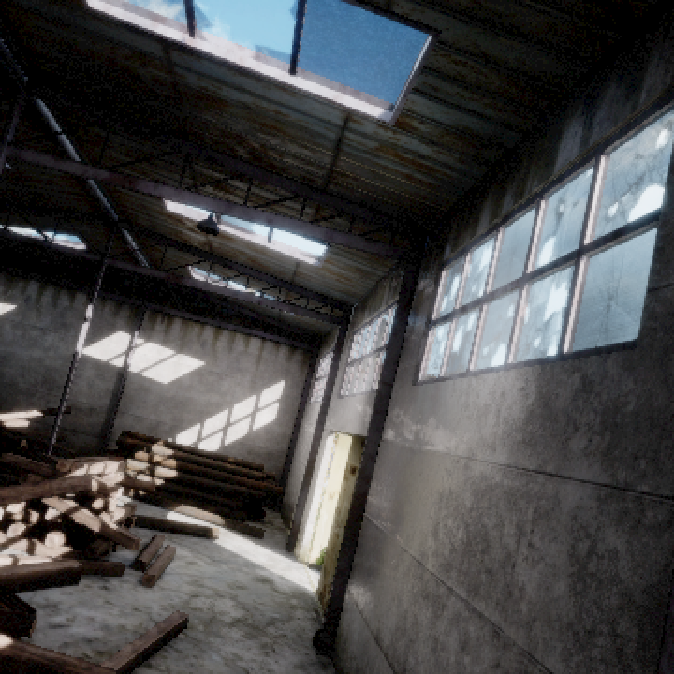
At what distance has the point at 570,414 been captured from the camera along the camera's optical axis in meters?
4.92

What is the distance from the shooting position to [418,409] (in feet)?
29.8

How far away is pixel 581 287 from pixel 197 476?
18038 mm

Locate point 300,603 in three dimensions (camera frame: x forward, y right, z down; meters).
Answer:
(13.02, -0.84, 5.89)

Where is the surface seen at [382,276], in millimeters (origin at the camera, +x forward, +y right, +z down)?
(15294, 1087, -1503)

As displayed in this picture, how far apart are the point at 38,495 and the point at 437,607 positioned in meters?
5.36

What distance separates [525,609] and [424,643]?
2.18 m

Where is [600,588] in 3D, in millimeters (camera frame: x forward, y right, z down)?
(3991, 1670, 1627)

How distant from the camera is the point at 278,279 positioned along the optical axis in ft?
62.9

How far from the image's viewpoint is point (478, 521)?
6025mm

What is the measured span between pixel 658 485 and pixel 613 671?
1.13 metres

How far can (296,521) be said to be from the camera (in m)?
18.3

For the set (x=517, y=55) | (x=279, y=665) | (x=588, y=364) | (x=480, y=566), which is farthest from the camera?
(x=279, y=665)

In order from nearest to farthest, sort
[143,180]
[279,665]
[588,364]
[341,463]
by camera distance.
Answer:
[588,364], [279,665], [143,180], [341,463]

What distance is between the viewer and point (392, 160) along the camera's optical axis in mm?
9425

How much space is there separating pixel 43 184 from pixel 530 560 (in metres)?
16.2

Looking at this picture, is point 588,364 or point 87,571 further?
point 87,571

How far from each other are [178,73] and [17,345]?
801 inches

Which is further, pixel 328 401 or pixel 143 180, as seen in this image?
pixel 328 401

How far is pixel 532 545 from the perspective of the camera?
4.92 metres

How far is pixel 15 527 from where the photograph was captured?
11.3 metres

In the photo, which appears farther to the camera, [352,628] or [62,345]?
[62,345]

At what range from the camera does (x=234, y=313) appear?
26.7 meters
